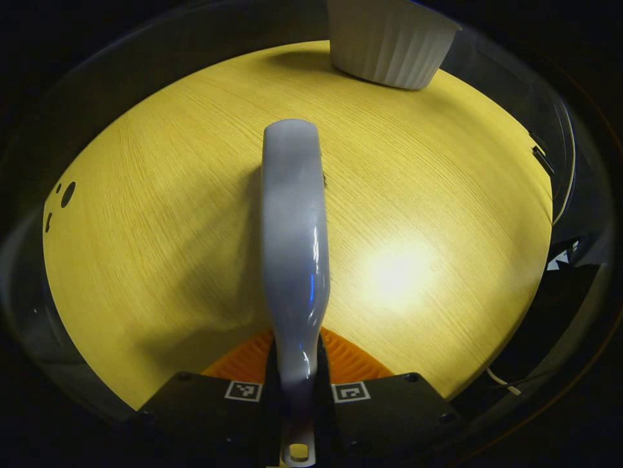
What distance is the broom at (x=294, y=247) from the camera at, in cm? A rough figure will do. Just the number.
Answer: 9
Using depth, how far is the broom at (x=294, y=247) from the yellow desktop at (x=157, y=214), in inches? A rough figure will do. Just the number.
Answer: 6
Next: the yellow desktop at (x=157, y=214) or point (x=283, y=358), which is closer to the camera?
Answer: point (x=283, y=358)
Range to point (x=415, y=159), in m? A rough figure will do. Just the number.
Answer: 0.20
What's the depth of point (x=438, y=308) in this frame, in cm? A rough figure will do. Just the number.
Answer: 16
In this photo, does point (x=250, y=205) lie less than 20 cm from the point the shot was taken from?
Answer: yes
